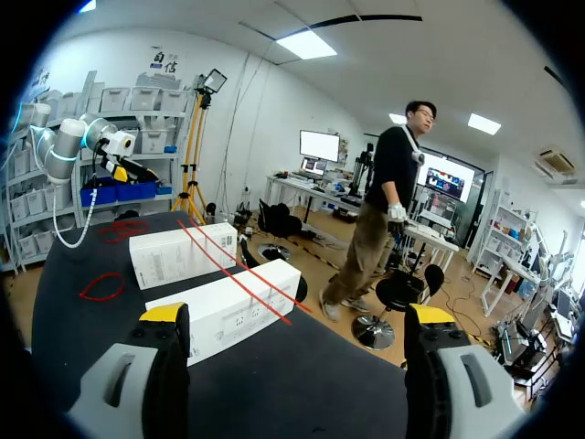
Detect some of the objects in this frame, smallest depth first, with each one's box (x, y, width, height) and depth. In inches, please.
white cardboard box: [146, 260, 155, 106], 9.4 in
white cardboard box: [129, 223, 108, 67], 13.6 in
black swivel stool: [352, 264, 92, 86], 44.2 in
white storage bin: [141, 130, 26, 24], 50.4 in
white storage bin: [161, 90, 26, 22], 50.5 in
computer monitor: [300, 130, 40, 33], 91.9 in

